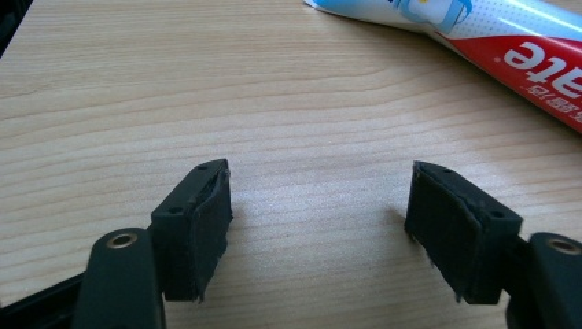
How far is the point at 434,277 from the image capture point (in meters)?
0.098

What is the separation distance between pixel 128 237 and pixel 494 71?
0.464 feet

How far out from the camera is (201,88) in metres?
0.138

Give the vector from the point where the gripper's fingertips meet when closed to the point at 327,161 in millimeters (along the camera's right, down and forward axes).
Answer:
(5, -9, 6)

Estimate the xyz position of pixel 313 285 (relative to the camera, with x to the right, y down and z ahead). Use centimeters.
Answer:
(0.7, 3.9, 9.6)

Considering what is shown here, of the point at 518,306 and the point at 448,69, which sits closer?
the point at 518,306

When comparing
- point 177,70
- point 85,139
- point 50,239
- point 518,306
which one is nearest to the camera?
point 518,306

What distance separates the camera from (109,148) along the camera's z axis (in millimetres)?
122

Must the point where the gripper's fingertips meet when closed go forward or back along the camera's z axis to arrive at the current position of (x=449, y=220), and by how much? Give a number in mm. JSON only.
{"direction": "back", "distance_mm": 40}

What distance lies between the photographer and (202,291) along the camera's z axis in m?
0.070

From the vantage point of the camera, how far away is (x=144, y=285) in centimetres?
5.1

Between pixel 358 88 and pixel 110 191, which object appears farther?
pixel 358 88

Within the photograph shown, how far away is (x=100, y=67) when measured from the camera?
0.475ft

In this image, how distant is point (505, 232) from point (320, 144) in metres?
0.073

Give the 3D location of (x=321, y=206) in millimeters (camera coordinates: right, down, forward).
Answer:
(11, 15, 110)

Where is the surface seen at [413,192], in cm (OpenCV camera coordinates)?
(3.6, 0.8, 8.8)

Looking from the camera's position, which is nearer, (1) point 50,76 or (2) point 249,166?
(2) point 249,166

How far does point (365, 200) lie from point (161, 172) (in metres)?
0.080

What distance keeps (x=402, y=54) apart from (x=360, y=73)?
27mm

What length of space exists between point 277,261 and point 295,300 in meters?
0.014

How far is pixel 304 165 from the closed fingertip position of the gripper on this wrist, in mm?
10

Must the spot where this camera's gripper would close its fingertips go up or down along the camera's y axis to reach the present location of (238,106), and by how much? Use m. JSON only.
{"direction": "up", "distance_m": 0.034}

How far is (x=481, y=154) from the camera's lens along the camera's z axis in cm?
12.1

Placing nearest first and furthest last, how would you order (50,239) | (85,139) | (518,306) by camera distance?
(518,306), (50,239), (85,139)

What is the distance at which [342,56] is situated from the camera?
149mm

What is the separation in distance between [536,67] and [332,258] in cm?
10.0

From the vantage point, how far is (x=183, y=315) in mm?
92
